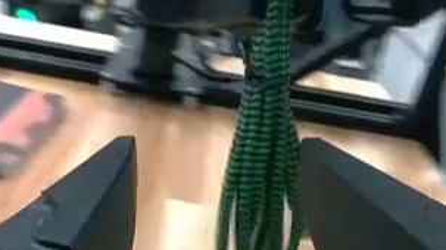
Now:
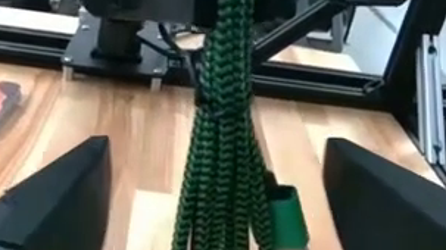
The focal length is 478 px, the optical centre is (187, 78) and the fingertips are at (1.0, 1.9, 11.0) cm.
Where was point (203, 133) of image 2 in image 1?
[251, 104]
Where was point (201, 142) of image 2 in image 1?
[248, 112]
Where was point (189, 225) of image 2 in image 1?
[234, 189]
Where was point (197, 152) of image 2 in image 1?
[245, 120]
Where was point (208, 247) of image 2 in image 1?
[249, 210]
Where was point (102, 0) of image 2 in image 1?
[165, 8]
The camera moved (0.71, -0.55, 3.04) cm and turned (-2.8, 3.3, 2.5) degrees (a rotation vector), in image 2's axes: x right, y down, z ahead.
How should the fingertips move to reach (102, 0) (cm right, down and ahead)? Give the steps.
Same point in image 1: (165, 8)
Lens distortion: small
Without the rotation = (165, 8) rotated by (2.8, -3.3, -2.5) degrees = (133, -15)
Disparity in x = 133 - 102 = 31 px
Pixels from centre = 133 - 187 = -54 px
Depth = (focal length · move right - pixels from centre · move ahead) / disparity = (478 · 0.71 - (-54) · 3.04) / 31 = (339.38 - (-164.16)) / 31 = 503.54 / 31 = 16.2 cm
Right of the camera = (x - centre x) · depth / focal length = (102 - 187) · 16.2 / 478 = -2.9 cm
Down from the camera = (y - centre y) · depth / focal length = (0 - 78) · 16.2 / 478 = -2.6 cm
Offset = (right, down, depth) - fingertips = (-2.9, -2.6, 16.2) - (1.0, 1.9, 11.0) = (-3.9, -4.5, 5.2) cm
Is that point where the fingertips would close? no
